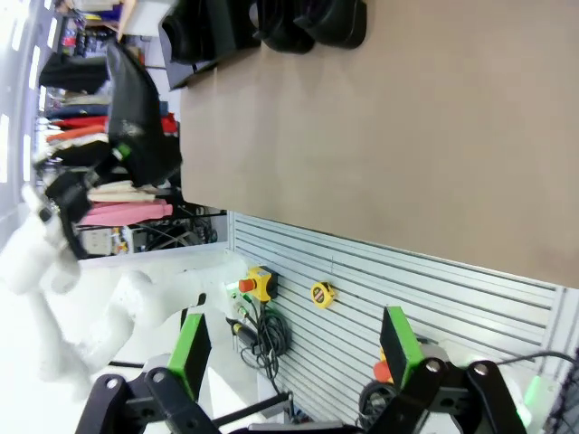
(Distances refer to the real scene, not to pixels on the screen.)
- Estimate the distance that separates the spot at pixel column 30, row 150 and the spot at pixel column 169, row 48. Say it as you would aloud.
- Five hundred seventeen centimetres.
- Distance from the spot at pixel column 244, row 161 to the spot at pixel column 231, row 255? Say it as you would aloud.
- Forty-six centimetres.
- So how far away from us is the spot at pixel column 169, row 48 in this picture? Say it as you would aloud.
- Eighty-five centimetres.
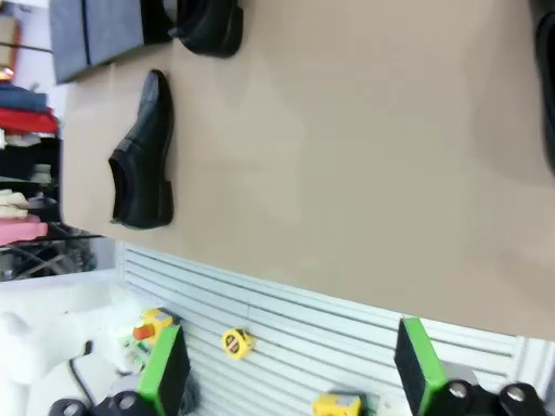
- Estimate the distance that separates the spot at pixel column 508, row 289 and the spot at pixel column 113, row 335. Say it as you would aloud.
- Eighty-seven centimetres.
- Distance from the spot at pixel column 28, row 69 to the spot at pixel column 72, row 325? Say it as you would aloud.
- Five hundred eighteen centimetres.
- So how far away from us is the spot at pixel column 113, row 335 in this picture? Say it as you would aloud.
- Eighty-eight centimetres.
